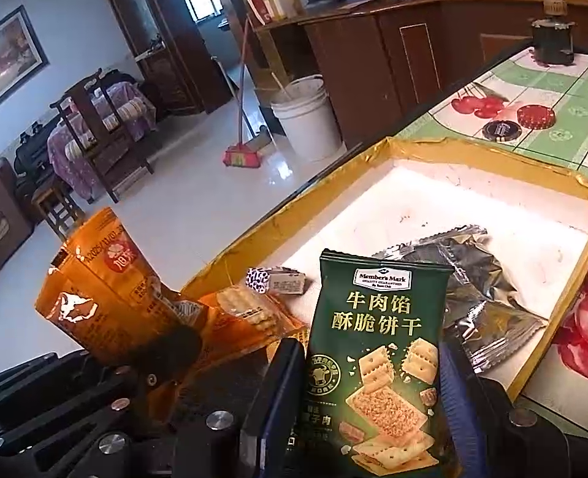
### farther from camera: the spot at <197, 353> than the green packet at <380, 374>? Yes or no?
yes

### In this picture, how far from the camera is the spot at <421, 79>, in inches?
about 51.1 inches

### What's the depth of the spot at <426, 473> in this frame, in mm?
about 87 millimeters

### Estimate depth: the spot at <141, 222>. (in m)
about 2.306 meters

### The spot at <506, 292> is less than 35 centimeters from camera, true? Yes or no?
yes

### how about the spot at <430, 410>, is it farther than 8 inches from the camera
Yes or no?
no

